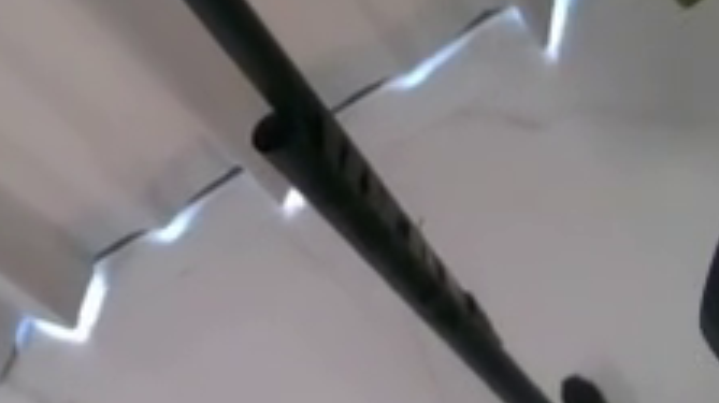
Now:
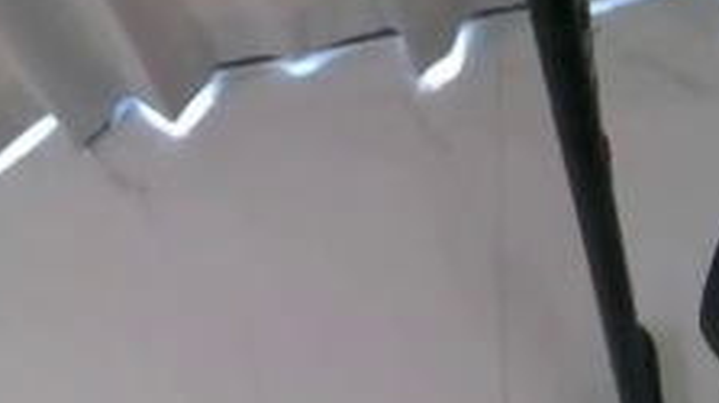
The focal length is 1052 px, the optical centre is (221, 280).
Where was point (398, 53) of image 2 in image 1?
[251, 187]
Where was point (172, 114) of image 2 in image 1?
[69, 320]
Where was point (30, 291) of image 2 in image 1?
out of view
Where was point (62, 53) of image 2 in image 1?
out of view
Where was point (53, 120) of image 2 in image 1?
out of view
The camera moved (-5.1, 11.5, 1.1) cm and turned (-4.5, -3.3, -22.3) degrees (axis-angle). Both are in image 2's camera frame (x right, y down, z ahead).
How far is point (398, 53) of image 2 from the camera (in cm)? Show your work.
Match in image 1: (251, 187)
Lens distortion: small
With the camera's turn undone = (251, 187) rotated by (4.5, 3.3, 22.3) degrees = (360, 135)
Disparity in y = 135 - 53 = 82 px
Pixels from centre = 135 - 280 = -145 px
Depth = (focal length * move down - pixels from centre * move ahead) / disparity = (1052 * 11.5 - (-145) * 1.1) / 82 = (12098 - (-159.5)) / 82 = 12257.5 / 82 = 149.5 cm
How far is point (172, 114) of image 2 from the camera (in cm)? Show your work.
Match in image 1: (69, 320)
Lens distortion: small
With the camera's turn undone = (69, 320) rotated by (4.5, 3.3, 22.3) degrees = (141, 191)
Disparity in y = 191 - 114 = 77 px
Pixels from centre = 191 - 280 = -89 px
Depth = (focal length * move down - pixels from centre * move ahead) / disparity = (1052 * 11.5 - (-89) * 1.1) / 77 = (12098 - (-97.9)) / 77 = 12195.9 / 77 = 158.4 cm
